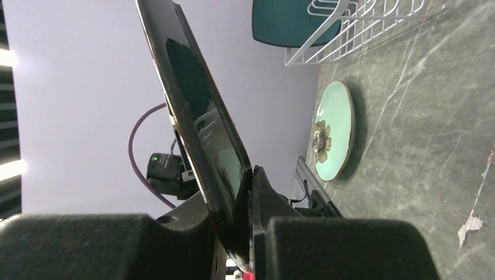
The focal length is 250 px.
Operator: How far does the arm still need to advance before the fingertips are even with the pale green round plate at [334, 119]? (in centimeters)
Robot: The pale green round plate at [334, 119] is 28.6 centimeters ahead.
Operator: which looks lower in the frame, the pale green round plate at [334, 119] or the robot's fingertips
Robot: The robot's fingertips are lower in the frame.
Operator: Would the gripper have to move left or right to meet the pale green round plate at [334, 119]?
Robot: I'd say right.
